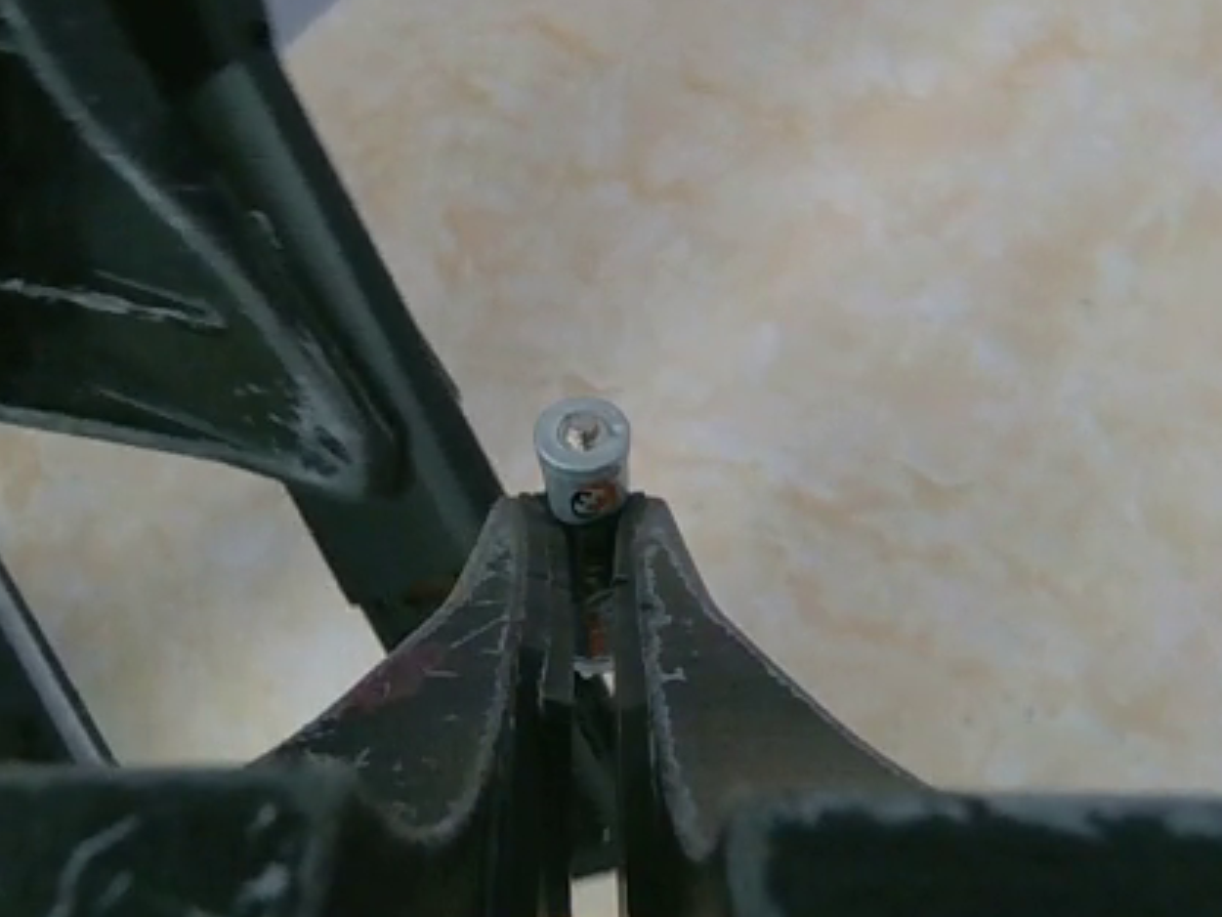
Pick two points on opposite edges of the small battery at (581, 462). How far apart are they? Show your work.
Real size ≈ 1.3 cm
Opposite edges: (581, 399), (581, 525)
Apparent size = 525 − 399 = 126 px
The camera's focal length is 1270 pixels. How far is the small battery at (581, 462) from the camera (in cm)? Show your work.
Depth = focal length × real size ÷ apparent size = 1270 × 1.3 ÷ 126 = 13.1 cm
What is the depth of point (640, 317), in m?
0.544
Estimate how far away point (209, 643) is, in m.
0.541
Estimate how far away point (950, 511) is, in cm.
45.5
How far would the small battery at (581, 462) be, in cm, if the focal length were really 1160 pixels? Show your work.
Depth = focal length × real size ÷ apparent size = 1160 × 1.3 ÷ 126 = 12.0 cm
